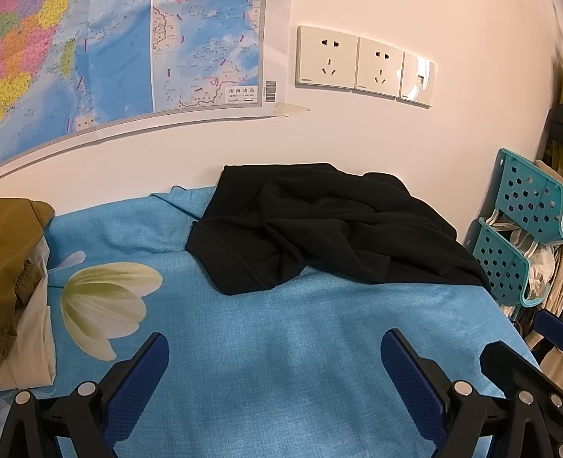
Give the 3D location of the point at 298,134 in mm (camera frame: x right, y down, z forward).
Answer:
(25, -137, 359)

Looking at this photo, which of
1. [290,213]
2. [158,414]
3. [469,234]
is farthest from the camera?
[469,234]

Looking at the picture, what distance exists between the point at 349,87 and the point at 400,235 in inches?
8.74

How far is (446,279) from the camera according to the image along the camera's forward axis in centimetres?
28.4

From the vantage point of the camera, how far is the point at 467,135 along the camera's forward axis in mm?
451

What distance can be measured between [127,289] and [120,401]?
23.5cm

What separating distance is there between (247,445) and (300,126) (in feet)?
1.22

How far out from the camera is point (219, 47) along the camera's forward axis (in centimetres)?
26.1

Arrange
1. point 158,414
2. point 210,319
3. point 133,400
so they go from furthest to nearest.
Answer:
point 210,319
point 158,414
point 133,400

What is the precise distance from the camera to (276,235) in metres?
0.30

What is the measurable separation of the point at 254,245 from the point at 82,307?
0.22m

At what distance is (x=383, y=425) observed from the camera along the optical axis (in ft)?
0.49

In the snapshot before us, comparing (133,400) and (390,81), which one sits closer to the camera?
(133,400)

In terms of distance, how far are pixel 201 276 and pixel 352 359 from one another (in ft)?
0.59

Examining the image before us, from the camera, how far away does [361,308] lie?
0.25 meters

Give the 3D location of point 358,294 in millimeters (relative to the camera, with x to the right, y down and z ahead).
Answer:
(83, 69, 266)

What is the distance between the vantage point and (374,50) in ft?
1.00

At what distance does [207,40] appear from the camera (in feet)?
0.82

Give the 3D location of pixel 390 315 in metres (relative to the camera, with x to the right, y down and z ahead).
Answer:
(0.113, 0.086, 0.242)

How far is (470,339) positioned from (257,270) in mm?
249

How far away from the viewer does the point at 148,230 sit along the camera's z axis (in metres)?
0.34

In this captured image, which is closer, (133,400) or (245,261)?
(133,400)
